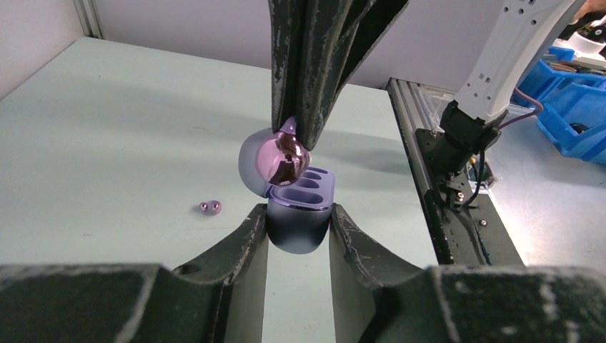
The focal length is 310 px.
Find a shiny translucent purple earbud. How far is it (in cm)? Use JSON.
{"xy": [283, 157], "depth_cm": 11.2}
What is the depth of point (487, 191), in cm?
56.6
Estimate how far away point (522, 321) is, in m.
0.030
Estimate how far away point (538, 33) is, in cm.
34.8
